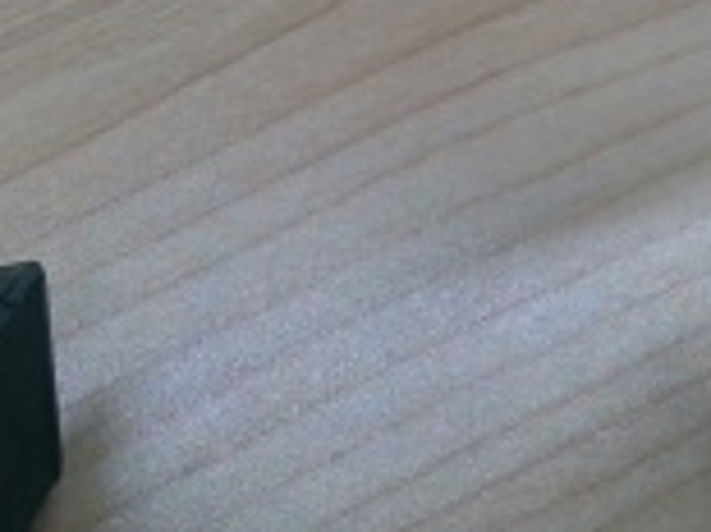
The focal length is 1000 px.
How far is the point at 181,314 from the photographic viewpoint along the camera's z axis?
111 millimetres

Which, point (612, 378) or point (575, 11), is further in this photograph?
point (575, 11)

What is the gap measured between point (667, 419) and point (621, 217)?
2.5 centimetres

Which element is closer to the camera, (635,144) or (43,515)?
(43,515)

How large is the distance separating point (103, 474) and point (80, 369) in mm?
12

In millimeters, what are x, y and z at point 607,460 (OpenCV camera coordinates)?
(26, 20, 105)

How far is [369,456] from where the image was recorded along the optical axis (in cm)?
10.4

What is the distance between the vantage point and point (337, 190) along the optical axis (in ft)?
0.39

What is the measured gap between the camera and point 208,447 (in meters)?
0.10

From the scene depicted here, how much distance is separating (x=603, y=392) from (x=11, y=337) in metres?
0.06

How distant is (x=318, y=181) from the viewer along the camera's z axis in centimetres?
12.0

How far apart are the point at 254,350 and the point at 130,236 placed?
2.1cm

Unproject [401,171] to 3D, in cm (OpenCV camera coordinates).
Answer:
(0.5, -1.1, 12.1)

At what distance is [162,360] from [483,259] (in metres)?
0.04

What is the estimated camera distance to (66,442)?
0.342ft

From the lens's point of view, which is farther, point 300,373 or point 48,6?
point 48,6

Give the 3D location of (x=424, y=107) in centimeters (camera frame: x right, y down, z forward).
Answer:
(0.9, -2.0, 12.6)

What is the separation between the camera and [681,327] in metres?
0.11

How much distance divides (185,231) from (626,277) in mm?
51

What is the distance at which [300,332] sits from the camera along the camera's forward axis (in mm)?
111

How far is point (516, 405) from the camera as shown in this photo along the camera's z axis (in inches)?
4.22
